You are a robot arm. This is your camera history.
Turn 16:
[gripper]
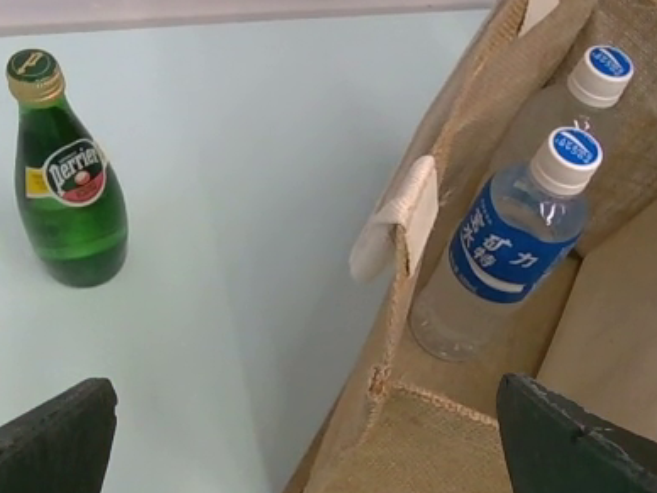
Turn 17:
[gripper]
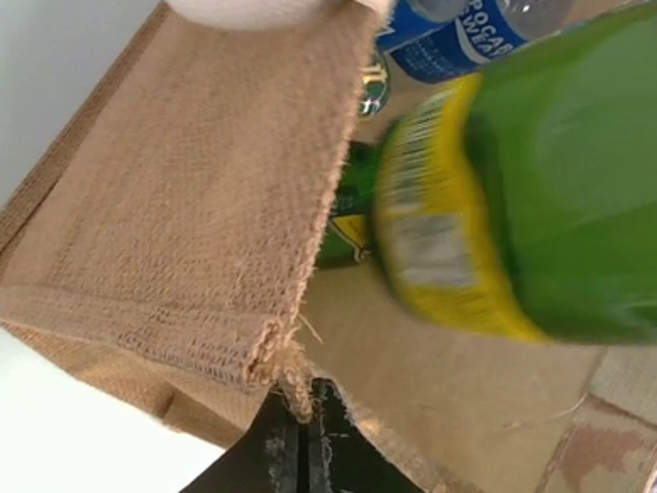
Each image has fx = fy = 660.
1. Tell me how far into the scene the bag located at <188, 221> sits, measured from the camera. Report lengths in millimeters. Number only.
160
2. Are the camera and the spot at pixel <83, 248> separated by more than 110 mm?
Yes
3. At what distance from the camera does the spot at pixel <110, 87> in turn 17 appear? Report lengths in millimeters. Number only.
345
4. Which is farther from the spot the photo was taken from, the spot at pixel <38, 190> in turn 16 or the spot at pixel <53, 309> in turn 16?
spot at pixel <53, 309> in turn 16
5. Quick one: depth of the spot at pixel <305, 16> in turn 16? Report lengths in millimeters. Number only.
708
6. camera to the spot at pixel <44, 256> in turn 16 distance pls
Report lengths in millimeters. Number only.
450
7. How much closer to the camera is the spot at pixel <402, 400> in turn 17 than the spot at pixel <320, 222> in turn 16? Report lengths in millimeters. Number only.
291
